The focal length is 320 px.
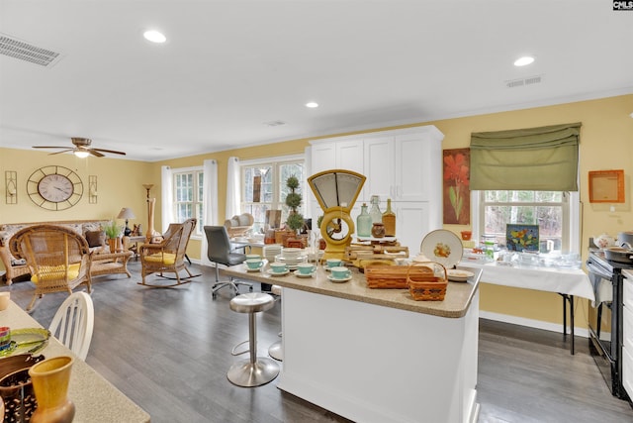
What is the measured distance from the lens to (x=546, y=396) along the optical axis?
2.26m

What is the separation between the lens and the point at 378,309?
1816 millimetres

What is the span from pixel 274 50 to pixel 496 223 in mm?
3205

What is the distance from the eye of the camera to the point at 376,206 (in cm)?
212

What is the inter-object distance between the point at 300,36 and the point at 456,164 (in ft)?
8.62

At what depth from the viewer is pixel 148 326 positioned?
11.6ft

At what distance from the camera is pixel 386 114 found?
13.2 feet

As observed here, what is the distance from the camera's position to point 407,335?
1729 millimetres

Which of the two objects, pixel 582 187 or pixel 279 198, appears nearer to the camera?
pixel 582 187

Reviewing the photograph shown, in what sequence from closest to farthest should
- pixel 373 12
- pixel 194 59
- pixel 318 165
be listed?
pixel 373 12 < pixel 194 59 < pixel 318 165

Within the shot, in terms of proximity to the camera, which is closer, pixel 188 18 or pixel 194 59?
pixel 188 18

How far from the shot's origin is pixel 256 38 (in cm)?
219

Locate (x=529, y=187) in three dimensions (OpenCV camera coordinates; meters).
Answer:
(2.37, -0.26, 3.51)

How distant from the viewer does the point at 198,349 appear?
2980 millimetres

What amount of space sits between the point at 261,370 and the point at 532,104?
3.84 metres

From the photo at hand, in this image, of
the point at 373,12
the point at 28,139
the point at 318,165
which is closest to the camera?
the point at 373,12

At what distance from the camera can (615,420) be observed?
2.02 metres

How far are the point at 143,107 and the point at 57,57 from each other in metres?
1.29

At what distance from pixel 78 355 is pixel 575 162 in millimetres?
4285

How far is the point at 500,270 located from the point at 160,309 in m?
4.03

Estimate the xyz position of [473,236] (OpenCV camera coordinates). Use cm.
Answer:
(194, 31, 391)

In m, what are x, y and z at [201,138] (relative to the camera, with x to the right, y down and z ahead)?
(-2.01, -1.28, 5.52)

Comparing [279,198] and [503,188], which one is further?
[279,198]
